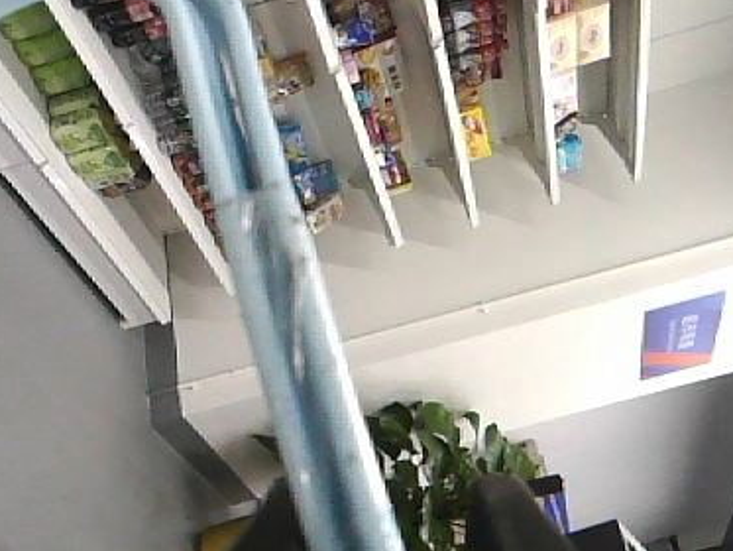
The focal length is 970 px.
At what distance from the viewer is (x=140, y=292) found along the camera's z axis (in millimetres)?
3422

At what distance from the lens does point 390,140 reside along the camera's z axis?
3.47m

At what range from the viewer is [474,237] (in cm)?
376.6

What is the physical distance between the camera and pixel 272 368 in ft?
0.31

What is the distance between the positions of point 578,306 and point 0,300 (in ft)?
6.38

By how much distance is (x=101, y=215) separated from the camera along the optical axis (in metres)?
3.19

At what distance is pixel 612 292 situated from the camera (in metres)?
3.39

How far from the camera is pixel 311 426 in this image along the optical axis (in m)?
0.09

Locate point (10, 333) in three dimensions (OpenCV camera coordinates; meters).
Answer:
(-0.974, 0.160, 2.726)

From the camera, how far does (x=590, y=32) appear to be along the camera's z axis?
299.8 cm

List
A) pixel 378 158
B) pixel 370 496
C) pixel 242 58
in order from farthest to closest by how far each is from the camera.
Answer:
pixel 378 158
pixel 242 58
pixel 370 496

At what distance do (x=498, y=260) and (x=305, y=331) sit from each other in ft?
11.89

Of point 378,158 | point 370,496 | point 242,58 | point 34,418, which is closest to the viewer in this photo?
point 370,496

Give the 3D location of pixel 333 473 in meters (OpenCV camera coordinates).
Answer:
(-0.004, 0.021, 0.103)

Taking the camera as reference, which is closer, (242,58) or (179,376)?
(242,58)

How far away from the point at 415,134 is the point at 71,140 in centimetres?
128.0

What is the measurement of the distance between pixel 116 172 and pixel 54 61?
0.37 meters

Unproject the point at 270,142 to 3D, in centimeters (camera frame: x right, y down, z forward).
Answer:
(-1.1, -1.5, 11.1)

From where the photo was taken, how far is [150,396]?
368.0 centimetres

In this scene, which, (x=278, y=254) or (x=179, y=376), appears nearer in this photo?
(x=278, y=254)

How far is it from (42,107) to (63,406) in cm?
87.9

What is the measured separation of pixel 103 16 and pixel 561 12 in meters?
1.31

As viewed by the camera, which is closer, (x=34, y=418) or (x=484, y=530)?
(x=484, y=530)
